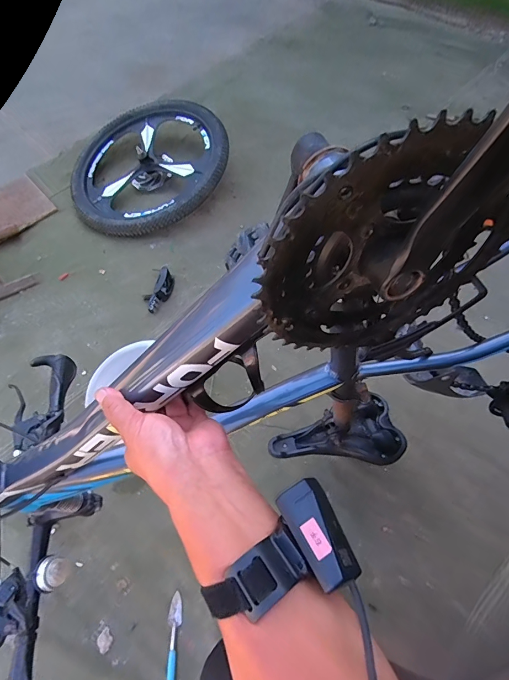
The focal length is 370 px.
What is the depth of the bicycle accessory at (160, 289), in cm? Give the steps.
Endpoints: (170, 272), (148, 311)
Physical size ≈ 12.2 cm
Apparent size = √((170 - 148)² + (311 - 272)²) = 45 px
Distance = focal length · physical size / apparent size = 370 · 12.2 / 45 = 100.3 cm
